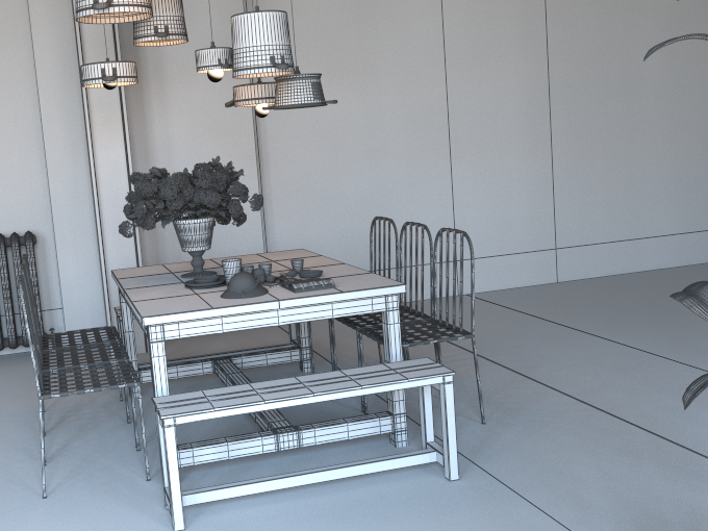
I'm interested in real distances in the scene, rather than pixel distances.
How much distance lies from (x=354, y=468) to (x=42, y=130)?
14.3 ft

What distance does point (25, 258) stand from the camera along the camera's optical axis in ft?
16.3

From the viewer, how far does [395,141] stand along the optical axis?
8007 millimetres

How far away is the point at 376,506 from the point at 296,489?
41 cm

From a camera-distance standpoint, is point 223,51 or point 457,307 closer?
point 223,51

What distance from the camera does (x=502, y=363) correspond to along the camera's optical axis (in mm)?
5900

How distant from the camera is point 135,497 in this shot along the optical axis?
4.02m

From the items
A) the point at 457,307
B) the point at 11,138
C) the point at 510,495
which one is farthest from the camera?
the point at 457,307

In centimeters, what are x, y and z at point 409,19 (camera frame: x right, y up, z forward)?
(47, 210, 793)

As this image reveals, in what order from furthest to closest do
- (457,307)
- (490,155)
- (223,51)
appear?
(490,155) → (457,307) → (223,51)

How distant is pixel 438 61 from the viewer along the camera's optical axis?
8.06m

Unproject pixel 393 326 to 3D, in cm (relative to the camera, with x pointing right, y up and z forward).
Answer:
(18, -29, 439)

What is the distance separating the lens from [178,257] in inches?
289

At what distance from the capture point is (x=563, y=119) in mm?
8513

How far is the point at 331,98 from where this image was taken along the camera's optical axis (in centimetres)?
778

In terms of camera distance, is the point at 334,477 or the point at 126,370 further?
the point at 126,370

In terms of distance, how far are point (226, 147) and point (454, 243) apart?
3.11 metres

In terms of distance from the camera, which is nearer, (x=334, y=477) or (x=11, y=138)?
(x=334, y=477)

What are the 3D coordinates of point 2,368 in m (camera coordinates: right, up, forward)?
(-2.60, -0.76, 6.67)

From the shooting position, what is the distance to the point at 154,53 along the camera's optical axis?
7095mm

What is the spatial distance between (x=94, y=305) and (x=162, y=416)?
383 centimetres

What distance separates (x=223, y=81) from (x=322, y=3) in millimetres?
1116

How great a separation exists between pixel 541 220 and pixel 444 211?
3.19 feet
